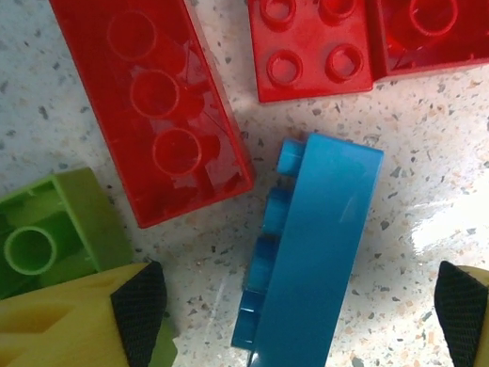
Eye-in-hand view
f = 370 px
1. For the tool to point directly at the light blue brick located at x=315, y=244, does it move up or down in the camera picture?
up
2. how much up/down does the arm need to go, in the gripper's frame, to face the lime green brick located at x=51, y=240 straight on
0.8 centimeters up
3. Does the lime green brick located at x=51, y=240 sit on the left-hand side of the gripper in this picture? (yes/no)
yes
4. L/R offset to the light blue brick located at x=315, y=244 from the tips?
0.4 centimeters right
